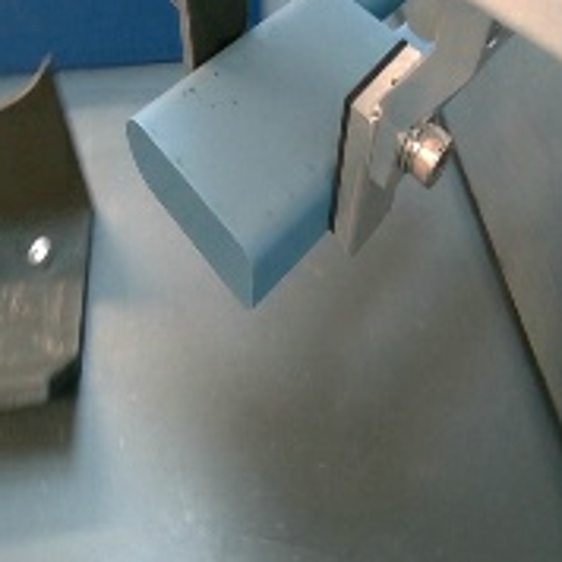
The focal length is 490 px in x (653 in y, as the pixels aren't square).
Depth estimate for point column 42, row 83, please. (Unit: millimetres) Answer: 212 mm
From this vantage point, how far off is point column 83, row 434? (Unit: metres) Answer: 0.214 m
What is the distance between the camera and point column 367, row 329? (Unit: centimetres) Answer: 23.9 cm
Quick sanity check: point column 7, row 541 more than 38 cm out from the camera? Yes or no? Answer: No
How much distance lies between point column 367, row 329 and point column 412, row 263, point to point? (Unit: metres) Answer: 0.040 m
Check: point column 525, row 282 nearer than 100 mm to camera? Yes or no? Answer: No
